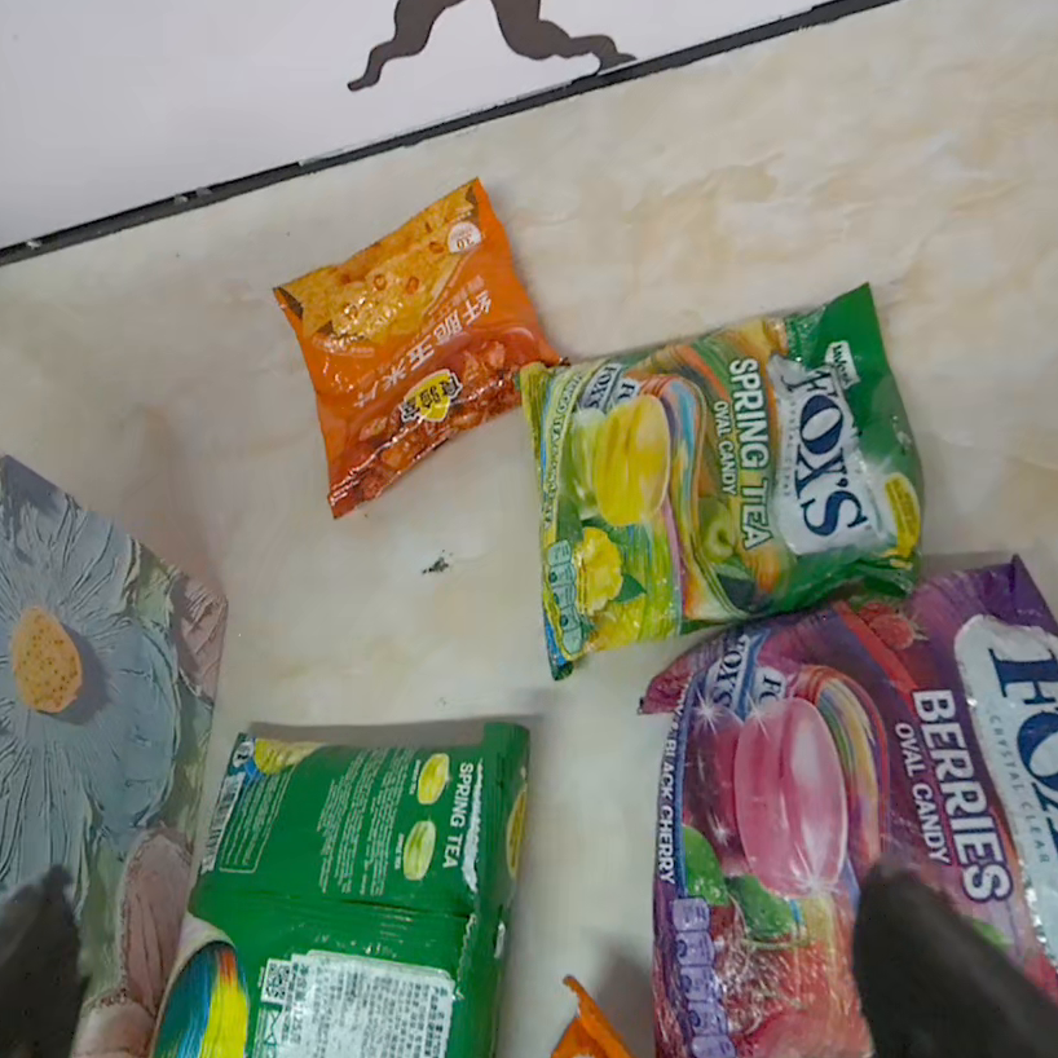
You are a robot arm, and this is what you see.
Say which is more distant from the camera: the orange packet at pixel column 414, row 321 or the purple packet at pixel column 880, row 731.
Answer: the orange packet
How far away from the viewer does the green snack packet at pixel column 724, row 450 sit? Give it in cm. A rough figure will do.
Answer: 32cm
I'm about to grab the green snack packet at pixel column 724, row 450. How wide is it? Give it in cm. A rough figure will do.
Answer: 14cm
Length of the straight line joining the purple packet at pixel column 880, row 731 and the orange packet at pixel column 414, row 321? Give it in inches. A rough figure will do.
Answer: 12in
